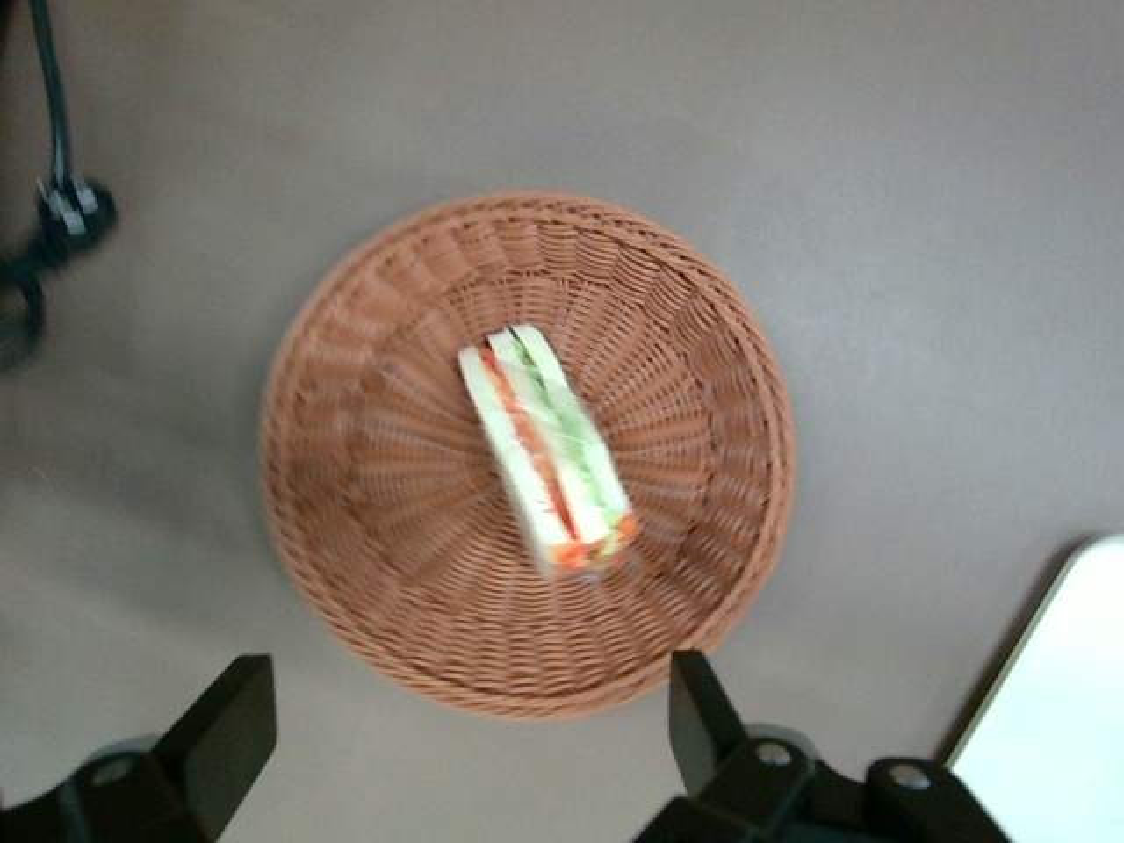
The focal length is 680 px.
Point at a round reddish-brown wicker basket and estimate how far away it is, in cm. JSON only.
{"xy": [396, 534], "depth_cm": 41.8}
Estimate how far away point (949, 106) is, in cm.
39.8
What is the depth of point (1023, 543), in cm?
43.8
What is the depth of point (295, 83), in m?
0.395
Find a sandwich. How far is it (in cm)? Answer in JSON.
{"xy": [568, 496], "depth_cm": 30.1}
